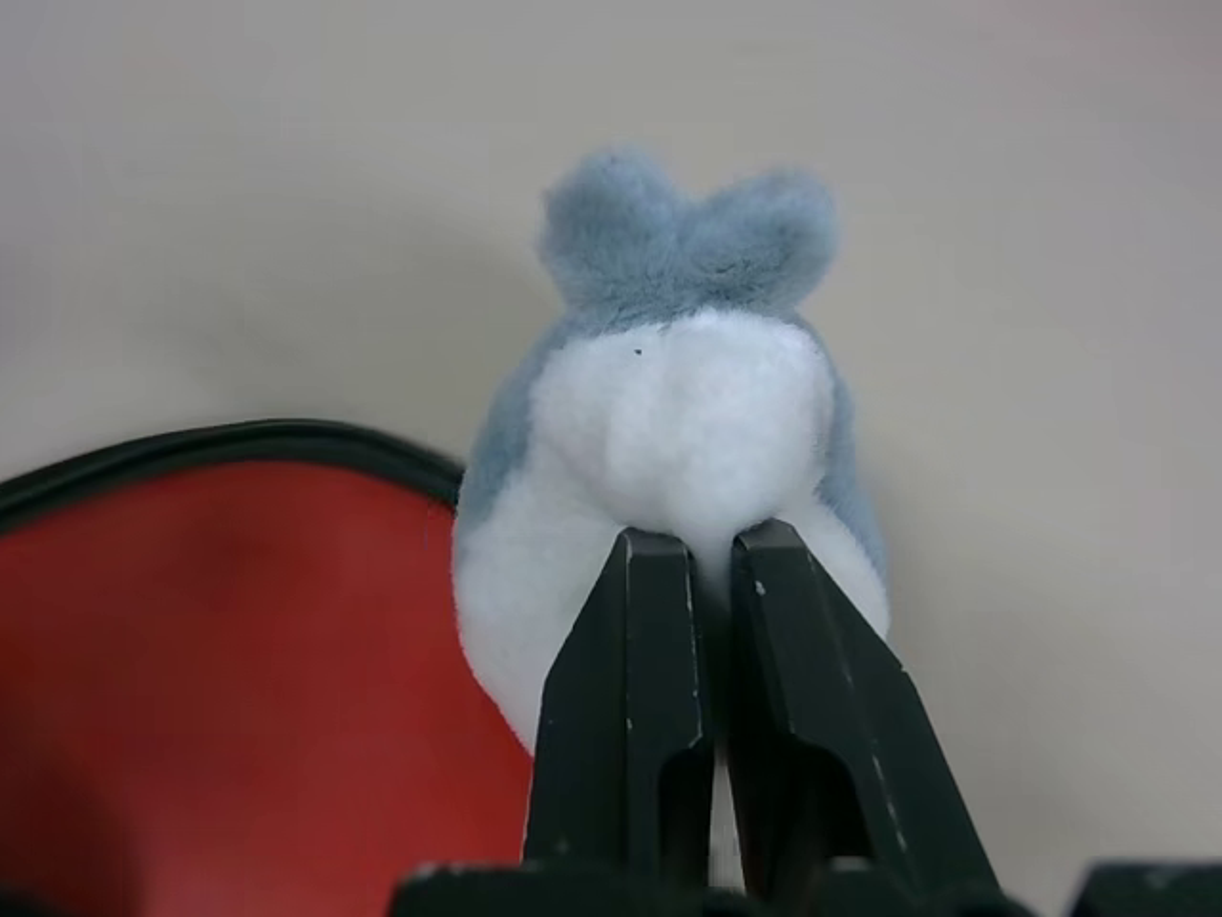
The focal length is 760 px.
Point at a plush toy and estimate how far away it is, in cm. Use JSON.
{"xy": [680, 409], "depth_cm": 8.9}
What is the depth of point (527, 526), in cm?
10.4
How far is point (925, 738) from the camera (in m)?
0.06
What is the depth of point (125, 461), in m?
0.17
